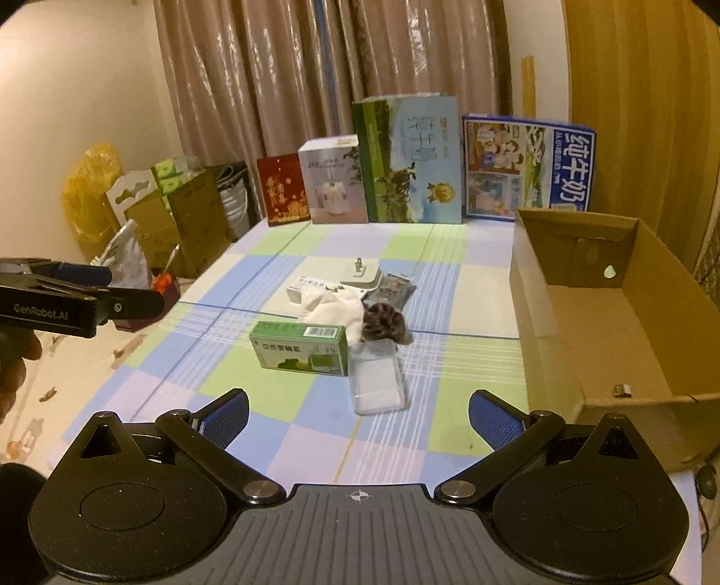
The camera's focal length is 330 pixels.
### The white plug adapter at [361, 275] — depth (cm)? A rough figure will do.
About 51 centimeters.

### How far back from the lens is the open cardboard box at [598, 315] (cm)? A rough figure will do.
About 40 centimeters.

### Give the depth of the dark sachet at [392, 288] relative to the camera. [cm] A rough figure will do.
About 49 centimeters.

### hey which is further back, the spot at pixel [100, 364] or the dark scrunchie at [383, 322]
The spot at pixel [100, 364].

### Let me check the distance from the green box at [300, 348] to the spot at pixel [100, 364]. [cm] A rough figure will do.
About 98 centimeters.

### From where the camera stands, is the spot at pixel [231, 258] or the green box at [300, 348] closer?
The green box at [300, 348].

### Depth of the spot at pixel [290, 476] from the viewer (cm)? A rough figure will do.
About 30 centimeters.

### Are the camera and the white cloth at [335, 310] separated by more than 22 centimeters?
Yes.

